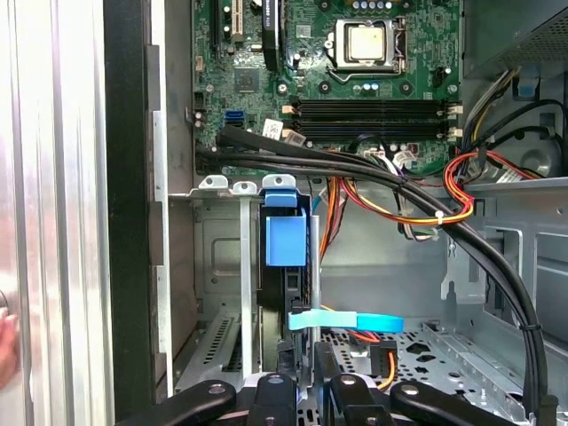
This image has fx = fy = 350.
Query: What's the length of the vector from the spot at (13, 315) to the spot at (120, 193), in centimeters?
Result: 27.8 cm
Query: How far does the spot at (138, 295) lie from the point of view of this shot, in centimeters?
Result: 16.8 cm
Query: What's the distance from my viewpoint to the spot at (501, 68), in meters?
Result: 0.309 m
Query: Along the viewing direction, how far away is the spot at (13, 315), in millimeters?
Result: 340 mm
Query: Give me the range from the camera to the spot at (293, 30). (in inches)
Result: 12.6 in
